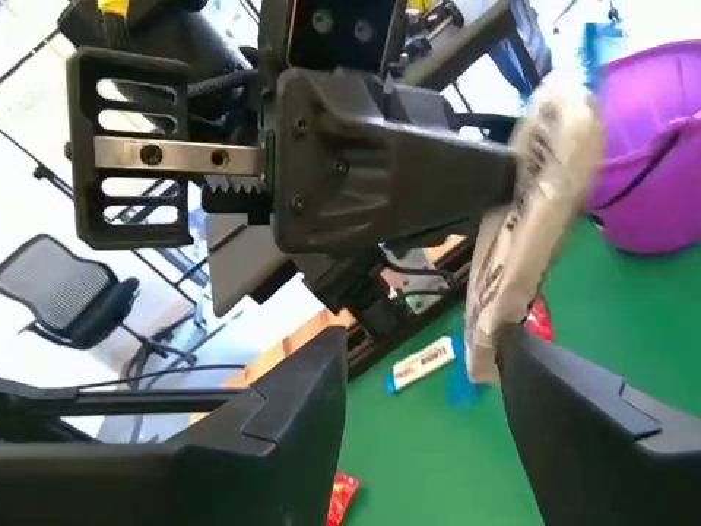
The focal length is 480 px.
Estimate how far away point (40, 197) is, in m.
3.02
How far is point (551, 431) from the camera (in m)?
0.08
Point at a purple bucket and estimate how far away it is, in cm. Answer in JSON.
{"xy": [662, 196], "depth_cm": 36.1}
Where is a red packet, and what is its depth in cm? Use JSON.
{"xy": [348, 482], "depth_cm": 43.8}
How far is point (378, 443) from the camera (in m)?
0.47
